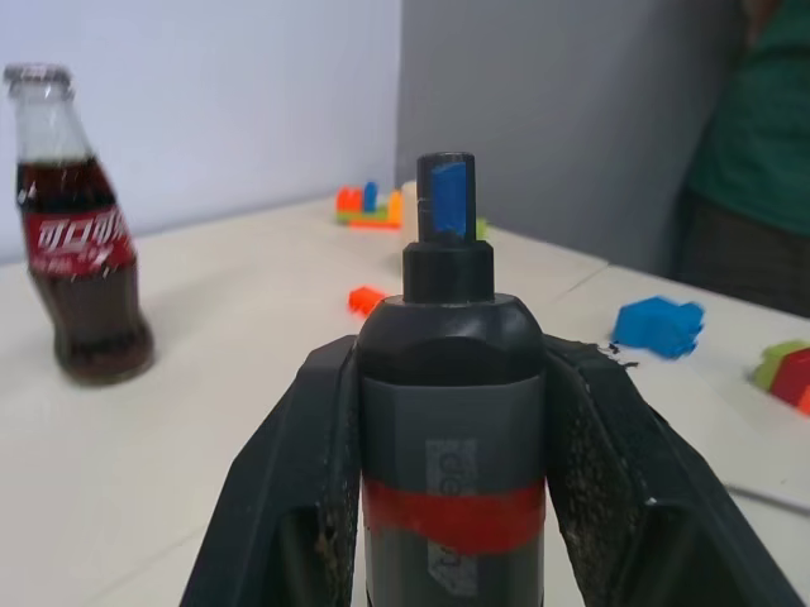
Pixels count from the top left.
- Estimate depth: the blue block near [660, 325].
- 38.6 centimeters.
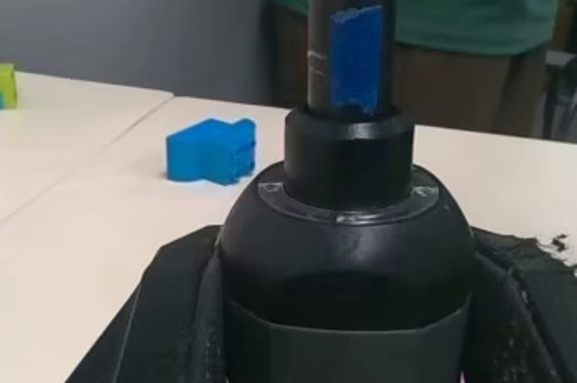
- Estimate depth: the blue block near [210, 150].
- 45.4 centimeters.
